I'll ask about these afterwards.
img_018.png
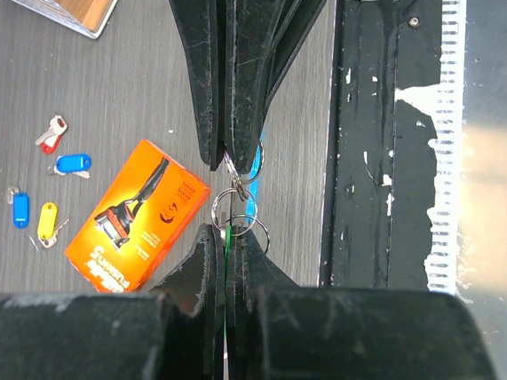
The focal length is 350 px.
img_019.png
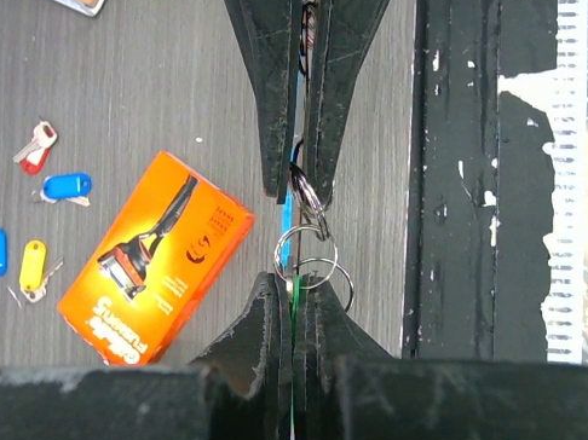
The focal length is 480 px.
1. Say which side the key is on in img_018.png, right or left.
left
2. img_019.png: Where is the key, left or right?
left
